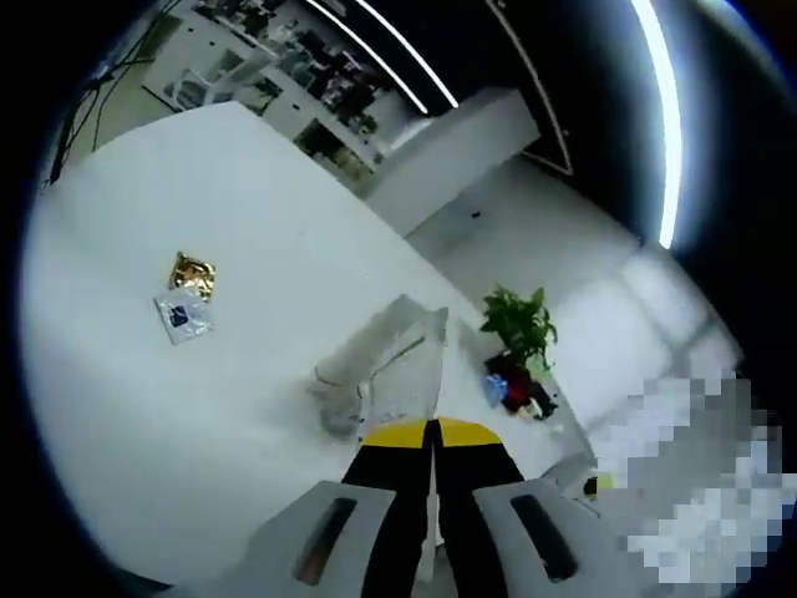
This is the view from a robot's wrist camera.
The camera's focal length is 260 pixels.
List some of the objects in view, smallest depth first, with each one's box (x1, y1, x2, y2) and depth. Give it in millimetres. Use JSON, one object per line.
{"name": "light blue plastic object", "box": [482, 375, 508, 407], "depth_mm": 832}
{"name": "green potted plant", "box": [481, 285, 558, 417], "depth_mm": 1012}

